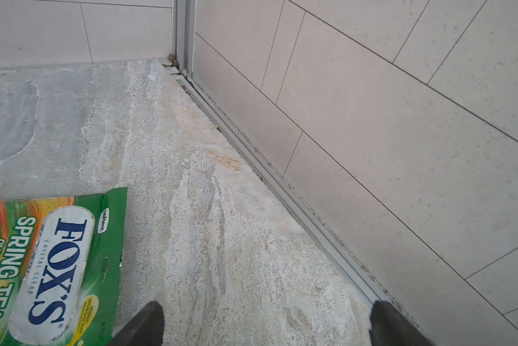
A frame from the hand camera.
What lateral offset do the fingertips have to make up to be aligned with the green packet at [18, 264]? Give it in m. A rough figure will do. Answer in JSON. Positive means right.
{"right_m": -0.18}
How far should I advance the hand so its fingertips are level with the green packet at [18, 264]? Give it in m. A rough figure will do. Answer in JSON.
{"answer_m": 0.08}
